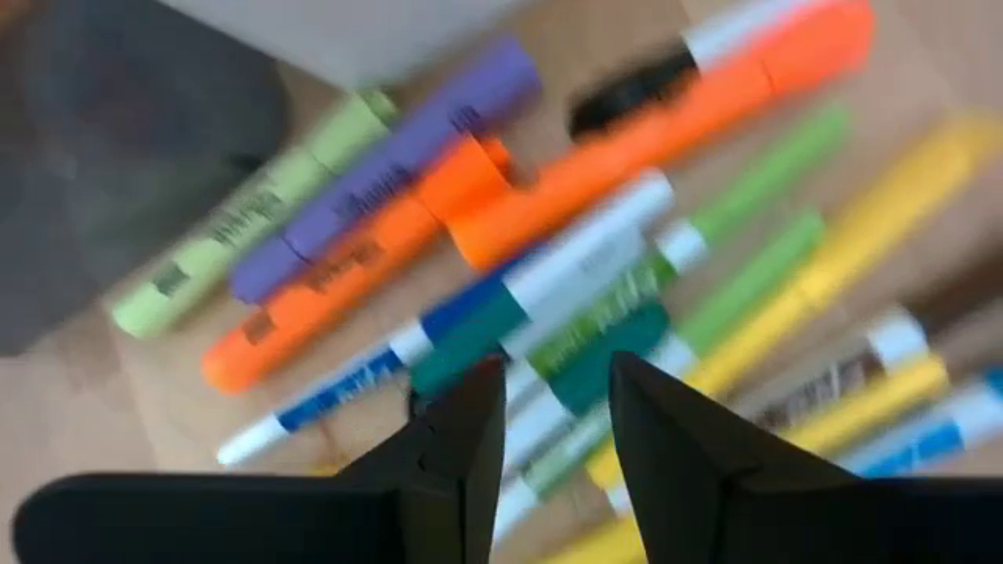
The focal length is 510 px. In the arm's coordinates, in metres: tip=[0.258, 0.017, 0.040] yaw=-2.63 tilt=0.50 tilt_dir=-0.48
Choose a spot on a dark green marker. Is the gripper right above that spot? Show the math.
Dark green marker: at (590, 348)
Going straight down, the gripper lands at: (577, 357)
Gap right in the image ≈ 0.004 m
Gap up in the image ≈ 0.003 m
Image right, in the arm's axes = (cos(yaw), sin(yaw)) = (cos(-2.63), sin(-2.63)) = (-0.872, -0.490)
Image up, in the arm's axes = (-sin(yaw), cos(yaw)) = (0.490, -0.872)
Move = gap right × image right + gap up × image up = 0.004 × (-0.872, -0.490) + 0.003 × (0.490, -0.872) = (-0.002, -0.005) m
Target = tip + move = (0.258, 0.017) + (-0.002, -0.005) = (0.256, 0.012) m
Distance to move = √((-0.002)² + (-0.005)²) = 0.005 m
Lined up (within 0.02 m)? 0.005 < 0.02, so yes
